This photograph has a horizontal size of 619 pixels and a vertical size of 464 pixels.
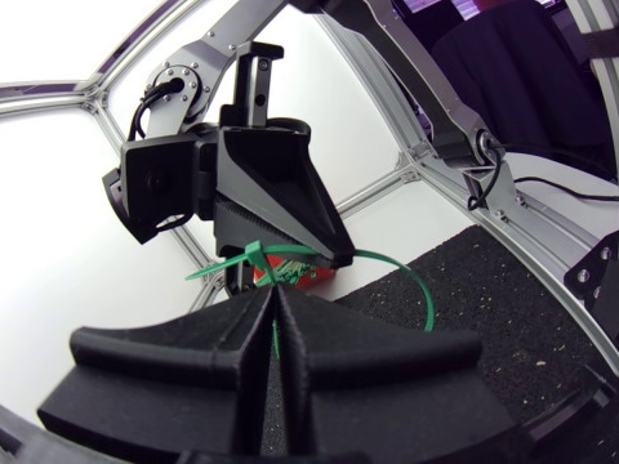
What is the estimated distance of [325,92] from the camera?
714 mm

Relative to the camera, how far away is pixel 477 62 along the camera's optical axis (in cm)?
68.9

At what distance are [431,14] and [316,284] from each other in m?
1.906

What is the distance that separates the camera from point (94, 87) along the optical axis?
65.5 cm

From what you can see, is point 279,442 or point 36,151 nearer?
point 279,442

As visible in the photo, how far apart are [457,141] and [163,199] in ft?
1.137

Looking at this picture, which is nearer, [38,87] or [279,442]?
[279,442]

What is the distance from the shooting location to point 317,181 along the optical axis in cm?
13.6

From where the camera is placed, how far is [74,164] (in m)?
0.579

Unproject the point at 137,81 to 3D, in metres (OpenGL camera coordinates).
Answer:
(-0.519, 0.459, -0.695)

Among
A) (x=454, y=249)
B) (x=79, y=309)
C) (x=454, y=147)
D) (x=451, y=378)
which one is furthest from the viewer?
(x=79, y=309)

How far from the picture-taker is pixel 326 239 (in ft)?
0.337

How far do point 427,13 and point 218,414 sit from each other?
2163mm

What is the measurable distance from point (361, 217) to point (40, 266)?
0.765 meters

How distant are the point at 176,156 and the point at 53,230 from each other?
576mm

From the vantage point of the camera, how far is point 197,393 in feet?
0.121

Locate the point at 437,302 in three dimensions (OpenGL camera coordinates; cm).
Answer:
(16.6, -9.1, -34.4)

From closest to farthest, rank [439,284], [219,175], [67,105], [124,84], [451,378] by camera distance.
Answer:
[451,378] < [219,175] < [439,284] < [67,105] < [124,84]

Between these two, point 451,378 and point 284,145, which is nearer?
point 451,378

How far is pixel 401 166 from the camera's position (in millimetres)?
756

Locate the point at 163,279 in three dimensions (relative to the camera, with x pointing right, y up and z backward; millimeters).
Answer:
(-405, -139, -739)

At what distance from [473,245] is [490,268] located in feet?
0.202

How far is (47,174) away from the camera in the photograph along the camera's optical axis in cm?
48.4
